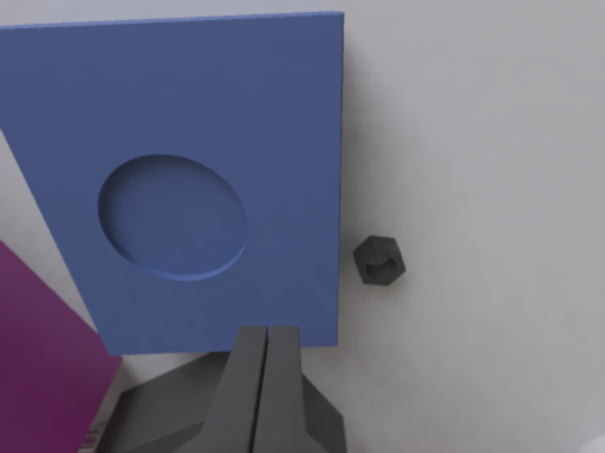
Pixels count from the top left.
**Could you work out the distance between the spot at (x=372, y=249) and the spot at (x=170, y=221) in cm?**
7.8

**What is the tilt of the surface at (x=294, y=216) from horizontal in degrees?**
0

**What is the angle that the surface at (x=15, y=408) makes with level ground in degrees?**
90

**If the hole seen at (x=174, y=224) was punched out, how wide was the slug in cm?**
4.7

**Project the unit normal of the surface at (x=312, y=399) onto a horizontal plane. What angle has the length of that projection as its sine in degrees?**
90

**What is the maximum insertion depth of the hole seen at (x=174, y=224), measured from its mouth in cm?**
0.3

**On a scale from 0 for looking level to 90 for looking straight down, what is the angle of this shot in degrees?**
59

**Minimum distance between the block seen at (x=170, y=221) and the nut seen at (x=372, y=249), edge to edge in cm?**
0.9

